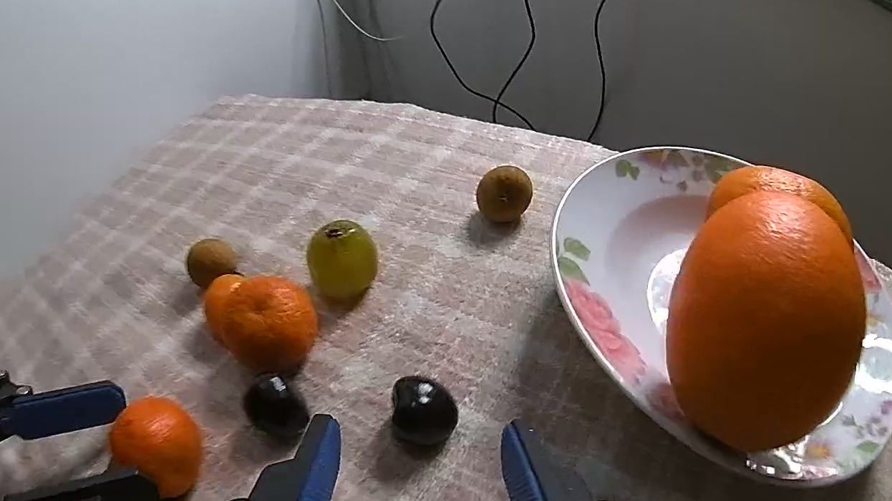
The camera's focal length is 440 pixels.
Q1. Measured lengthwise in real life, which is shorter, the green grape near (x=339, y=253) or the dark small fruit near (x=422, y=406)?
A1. dark small fruit

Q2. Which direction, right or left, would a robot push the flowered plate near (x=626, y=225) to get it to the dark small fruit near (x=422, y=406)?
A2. left

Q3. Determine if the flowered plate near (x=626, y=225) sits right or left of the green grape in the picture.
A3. right

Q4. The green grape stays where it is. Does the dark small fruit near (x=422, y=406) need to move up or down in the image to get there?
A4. up

